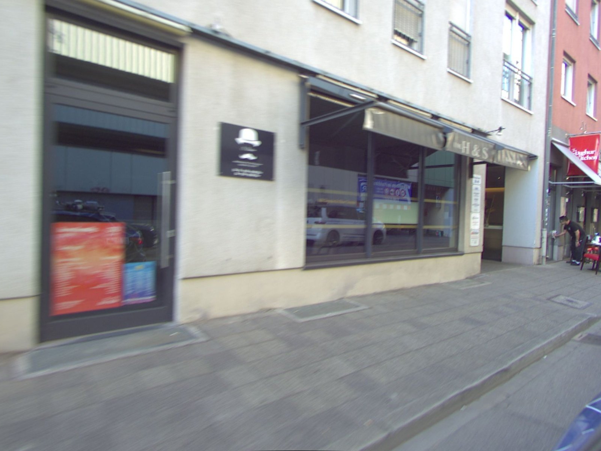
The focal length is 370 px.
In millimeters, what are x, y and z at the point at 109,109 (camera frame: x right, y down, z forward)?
(-1874, -1095, 3639)

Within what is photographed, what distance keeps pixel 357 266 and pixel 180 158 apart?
10.4ft

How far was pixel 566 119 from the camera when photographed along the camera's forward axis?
11834 mm

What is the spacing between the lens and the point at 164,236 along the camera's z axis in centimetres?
408

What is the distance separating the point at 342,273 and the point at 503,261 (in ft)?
24.7

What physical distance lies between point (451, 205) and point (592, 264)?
20.8 feet

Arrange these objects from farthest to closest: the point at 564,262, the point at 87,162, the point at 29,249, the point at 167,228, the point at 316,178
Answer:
the point at 87,162, the point at 564,262, the point at 316,178, the point at 167,228, the point at 29,249

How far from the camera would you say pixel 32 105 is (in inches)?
126

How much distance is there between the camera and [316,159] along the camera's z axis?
1043 centimetres

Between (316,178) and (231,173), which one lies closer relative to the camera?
(231,173)

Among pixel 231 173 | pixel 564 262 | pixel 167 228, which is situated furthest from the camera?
pixel 564 262

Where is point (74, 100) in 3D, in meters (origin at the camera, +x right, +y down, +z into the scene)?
(-2.14, -1.14, 3.52)

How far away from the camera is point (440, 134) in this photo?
5.09 m

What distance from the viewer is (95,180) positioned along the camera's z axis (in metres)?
8.46

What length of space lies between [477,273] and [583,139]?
6.96m

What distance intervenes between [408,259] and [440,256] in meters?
1.13

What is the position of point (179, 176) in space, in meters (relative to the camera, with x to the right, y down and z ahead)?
(-1.36, -0.53, 4.16)

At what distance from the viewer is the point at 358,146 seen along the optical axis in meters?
10.8

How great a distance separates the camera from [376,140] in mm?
6394

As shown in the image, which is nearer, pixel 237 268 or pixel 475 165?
pixel 237 268

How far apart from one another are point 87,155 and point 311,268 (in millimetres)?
12192

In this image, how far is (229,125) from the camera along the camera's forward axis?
4.38 m

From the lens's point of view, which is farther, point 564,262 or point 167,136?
point 564,262
